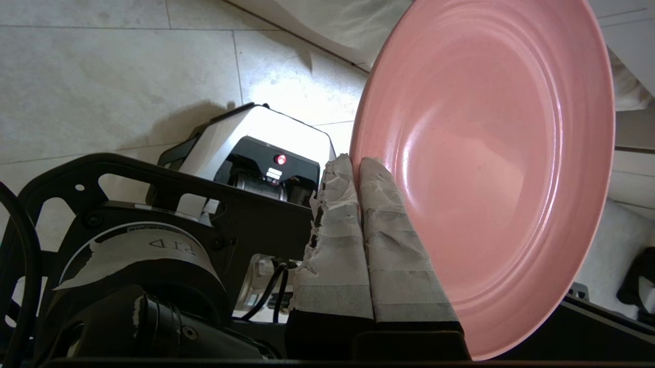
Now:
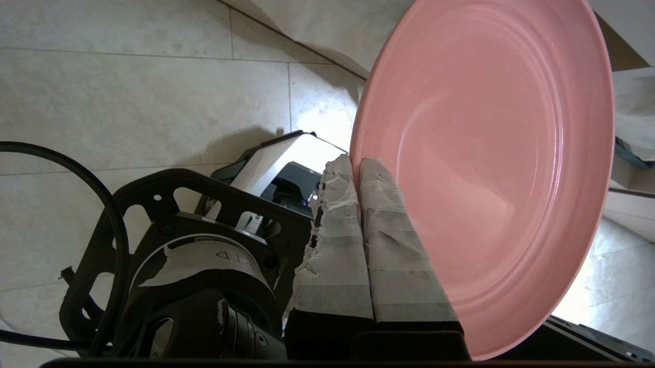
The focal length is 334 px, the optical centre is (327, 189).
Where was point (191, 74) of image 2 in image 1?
[125, 48]
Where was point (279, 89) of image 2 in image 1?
[226, 60]
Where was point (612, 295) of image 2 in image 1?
hidden
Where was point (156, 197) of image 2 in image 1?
[78, 187]
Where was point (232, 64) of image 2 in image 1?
[170, 35]
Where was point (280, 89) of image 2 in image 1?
[227, 59]
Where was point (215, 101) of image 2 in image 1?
[156, 77]
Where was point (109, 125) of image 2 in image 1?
[35, 110]
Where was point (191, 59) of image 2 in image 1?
[122, 30]
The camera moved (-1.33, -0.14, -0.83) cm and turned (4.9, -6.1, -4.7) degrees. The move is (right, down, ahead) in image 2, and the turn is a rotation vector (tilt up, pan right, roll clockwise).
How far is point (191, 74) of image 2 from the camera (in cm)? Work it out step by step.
Match in image 1: (125, 48)
Lens distortion: small
Without the rotation = (125, 48) rotated by (-4.9, 6.1, 4.7) degrees = (186, 74)
Shift in x = 186 − 191 = -5 px, too small to triangulate
Estimated depth ≈ 101.0 cm
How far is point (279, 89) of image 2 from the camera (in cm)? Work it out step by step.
Match in image 1: (226, 60)
Lens distortion: small
Without the rotation = (226, 60) rotated by (-4.9, 6.1, 4.7) degrees = (275, 89)
Shift in x = 275 − 279 = -4 px, too small to triangulate
Estimated depth ≈ 110.7 cm
